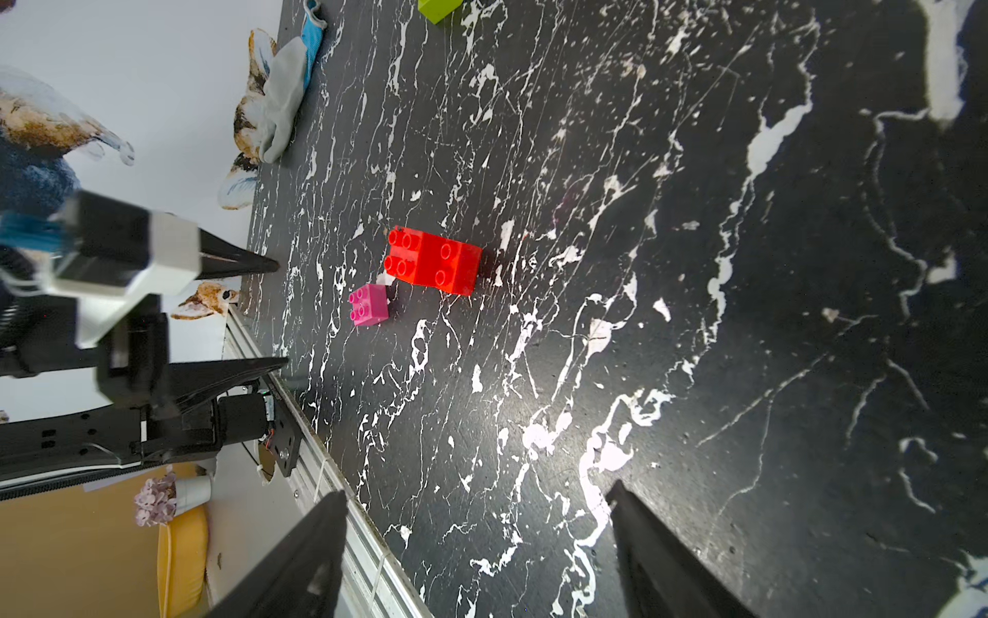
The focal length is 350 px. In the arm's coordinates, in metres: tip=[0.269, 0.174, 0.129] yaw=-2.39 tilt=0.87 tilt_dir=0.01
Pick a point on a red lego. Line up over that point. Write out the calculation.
Red lego: pixel (430, 260)
Going straight down, the gripper lands at: (629, 431)
Error right in the picture ~ -0.106 m
Error up in the picture ~ 0.092 m
Picture right, in the arm's axes = (cos(yaw), sin(yaw)) = (cos(-2.39), sin(-2.39)) = (-0.731, -0.683)
Picture up, in the arm's axes = (-sin(yaw), cos(yaw)) = (0.683, -0.731)
Move = error right * picture right + error up * picture up = -0.106 * (-0.731, -0.683) + 0.092 * (0.683, -0.731) = (0.140, 0.005) m
New position = tip + move = (0.269, 0.174) + (0.140, 0.005) = (0.409, 0.179) m
Length of the move = sqrt(0.140**2 + 0.005**2) = 0.140 m
Lined up already (within 0.02 m)? 0.140 >= 0.02, so no
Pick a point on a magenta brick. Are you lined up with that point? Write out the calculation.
Magenta brick: pixel (368, 301)
Going straight down, the gripper lands at: (629, 431)
Error right in the picture ~ -0.227 m
Error up in the picture ~ 0.078 m
Picture right, in the arm's axes = (cos(yaw), sin(yaw)) = (cos(-2.39), sin(-2.39)) = (-0.731, -0.683)
Picture up, in the arm's axes = (-sin(yaw), cos(yaw)) = (0.683, -0.731)
Move = error right * picture right + error up * picture up = -0.227 * (-0.731, -0.683) + 0.078 * (0.683, -0.731) = (0.219, 0.098) m
New position = tip + move = (0.269, 0.174) + (0.219, 0.098) = (0.488, 0.272) m
Length of the move = sqrt(0.219**2 + 0.098**2) = 0.240 m
Lined up (within 0.02 m)? 0.240 >= 0.02, so no
